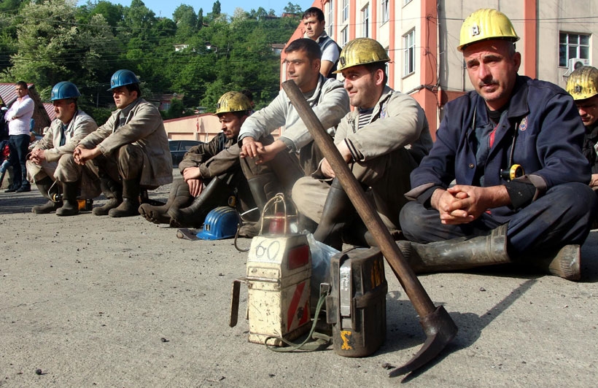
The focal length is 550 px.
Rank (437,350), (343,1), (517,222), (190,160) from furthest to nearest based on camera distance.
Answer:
(343,1) → (190,160) → (517,222) → (437,350)

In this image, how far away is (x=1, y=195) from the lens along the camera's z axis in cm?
1152

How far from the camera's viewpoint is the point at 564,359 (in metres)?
2.01

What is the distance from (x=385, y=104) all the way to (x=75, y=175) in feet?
16.7

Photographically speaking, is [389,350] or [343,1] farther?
[343,1]

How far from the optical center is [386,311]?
2.42 meters

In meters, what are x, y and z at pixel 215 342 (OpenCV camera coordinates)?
(-0.35, 0.62, 2.27)

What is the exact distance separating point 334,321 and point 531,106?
1.83 meters

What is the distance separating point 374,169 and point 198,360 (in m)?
1.85

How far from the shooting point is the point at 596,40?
22.0 m

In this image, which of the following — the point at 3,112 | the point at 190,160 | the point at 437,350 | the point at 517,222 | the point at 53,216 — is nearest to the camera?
the point at 437,350

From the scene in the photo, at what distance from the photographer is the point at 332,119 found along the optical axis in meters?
4.49

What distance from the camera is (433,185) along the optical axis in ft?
10.3

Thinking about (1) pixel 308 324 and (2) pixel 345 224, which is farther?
(2) pixel 345 224

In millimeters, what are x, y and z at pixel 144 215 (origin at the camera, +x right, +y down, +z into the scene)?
(-1646, 230, 5824)

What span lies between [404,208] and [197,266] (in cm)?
145

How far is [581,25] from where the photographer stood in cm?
2175

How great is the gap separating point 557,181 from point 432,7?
62.6 feet

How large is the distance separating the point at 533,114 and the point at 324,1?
3336 centimetres

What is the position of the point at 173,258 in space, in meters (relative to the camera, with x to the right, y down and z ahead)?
(-0.93, 0.48, 4.07)

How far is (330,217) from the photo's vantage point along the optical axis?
345 centimetres

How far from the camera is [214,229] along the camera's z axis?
16.4ft

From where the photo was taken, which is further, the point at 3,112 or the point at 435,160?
the point at 3,112
